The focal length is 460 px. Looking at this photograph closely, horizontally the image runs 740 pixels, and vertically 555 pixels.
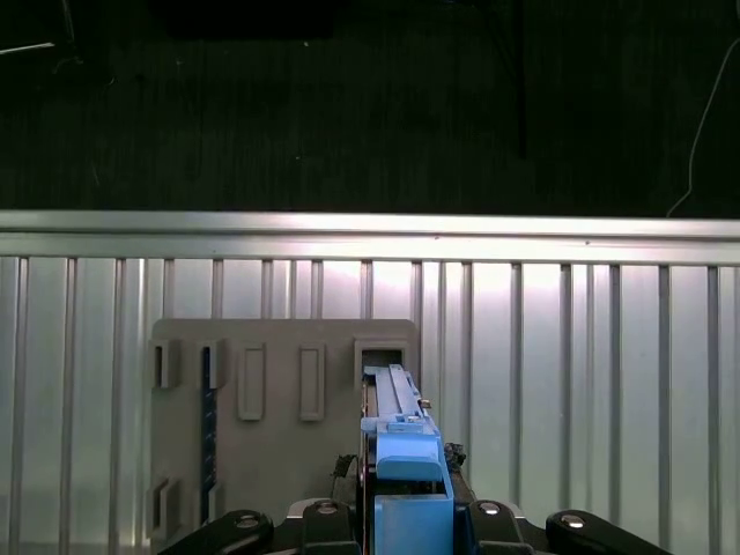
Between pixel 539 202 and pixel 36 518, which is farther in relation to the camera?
pixel 539 202

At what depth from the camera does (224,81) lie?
3.862 feet

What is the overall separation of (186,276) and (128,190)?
96.9 centimetres

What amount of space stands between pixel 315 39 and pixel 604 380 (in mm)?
1131

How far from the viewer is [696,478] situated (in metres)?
0.359

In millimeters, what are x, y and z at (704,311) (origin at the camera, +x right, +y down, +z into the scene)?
(269, 23, 363)

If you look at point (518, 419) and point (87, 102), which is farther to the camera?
point (87, 102)

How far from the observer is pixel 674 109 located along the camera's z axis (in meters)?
1.184

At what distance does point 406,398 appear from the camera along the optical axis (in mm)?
192

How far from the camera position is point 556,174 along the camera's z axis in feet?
3.830

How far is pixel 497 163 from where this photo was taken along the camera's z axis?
1.167 metres

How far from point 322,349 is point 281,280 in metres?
0.065

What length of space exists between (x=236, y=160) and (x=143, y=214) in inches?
33.99

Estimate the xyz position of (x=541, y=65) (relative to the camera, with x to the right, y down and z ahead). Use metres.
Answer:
(0.446, -0.566, 1.181)

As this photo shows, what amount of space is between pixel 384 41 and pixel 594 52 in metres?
0.553

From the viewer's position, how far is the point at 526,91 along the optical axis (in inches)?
46.32

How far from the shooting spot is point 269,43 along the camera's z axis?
3.867 ft

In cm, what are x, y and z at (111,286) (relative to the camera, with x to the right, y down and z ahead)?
(-20.7, 0.3, 36.2)

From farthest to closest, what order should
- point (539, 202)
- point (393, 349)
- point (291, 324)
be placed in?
point (539, 202), point (291, 324), point (393, 349)

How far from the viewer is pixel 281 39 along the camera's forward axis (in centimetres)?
117.9

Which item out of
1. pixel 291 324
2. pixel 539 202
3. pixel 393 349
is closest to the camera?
pixel 393 349

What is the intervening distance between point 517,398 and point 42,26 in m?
1.473

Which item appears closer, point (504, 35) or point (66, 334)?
point (66, 334)
